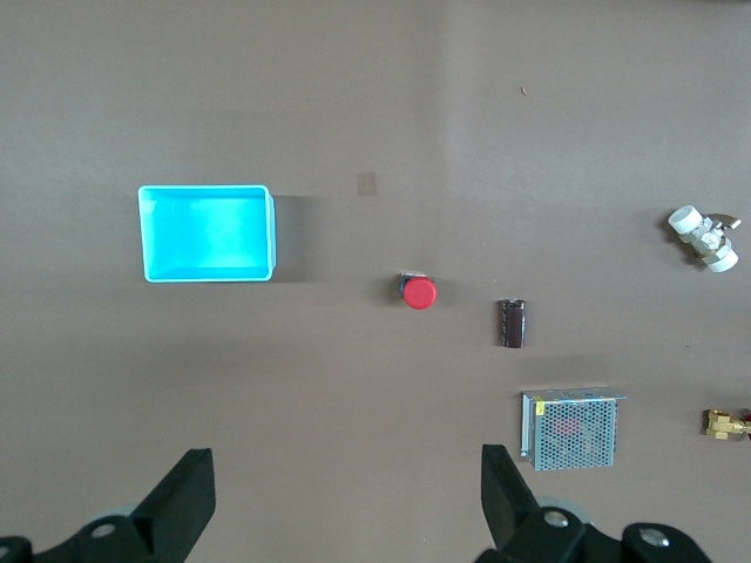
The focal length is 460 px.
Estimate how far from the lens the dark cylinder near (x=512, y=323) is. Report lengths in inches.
23.4
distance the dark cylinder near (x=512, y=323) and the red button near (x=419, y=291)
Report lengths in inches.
5.8
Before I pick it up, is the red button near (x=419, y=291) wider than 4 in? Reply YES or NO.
NO
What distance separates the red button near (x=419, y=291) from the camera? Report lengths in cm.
53.0
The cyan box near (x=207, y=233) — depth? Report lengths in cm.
58.5
